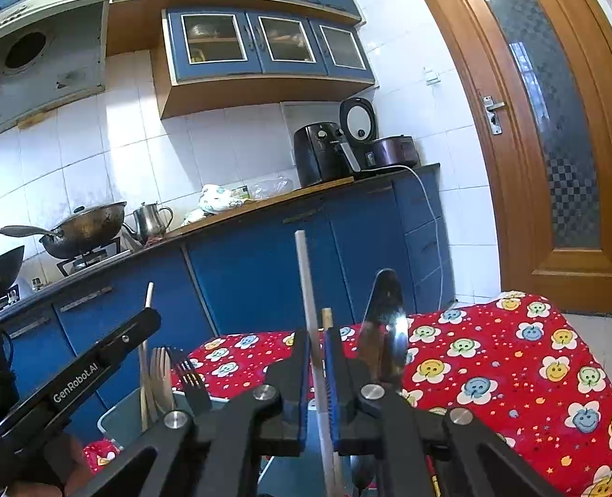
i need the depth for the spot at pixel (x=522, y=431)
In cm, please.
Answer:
14.0cm
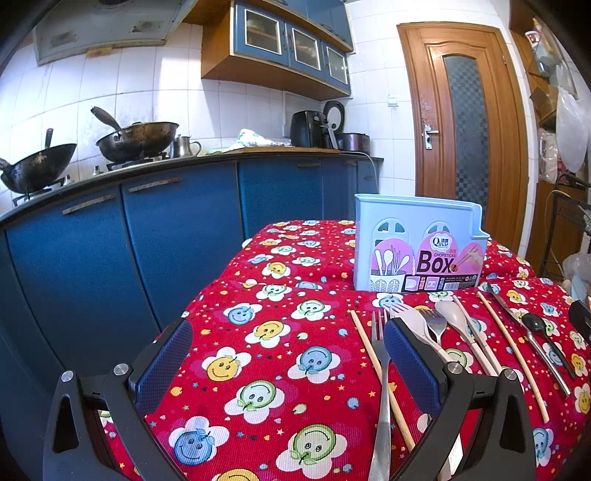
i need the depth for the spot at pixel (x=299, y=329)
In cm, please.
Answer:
20.3cm
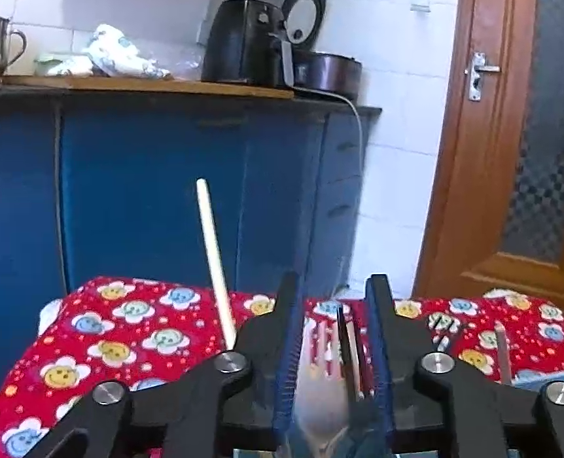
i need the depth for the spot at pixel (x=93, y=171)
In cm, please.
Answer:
60.0cm
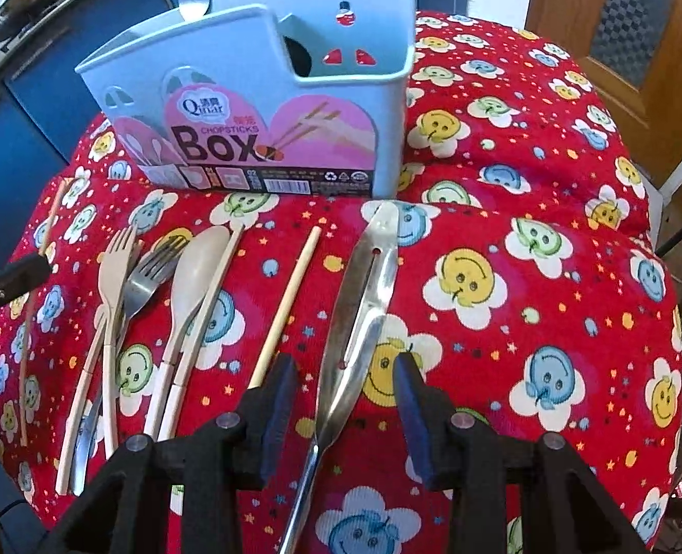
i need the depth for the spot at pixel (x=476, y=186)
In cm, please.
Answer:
17.6cm
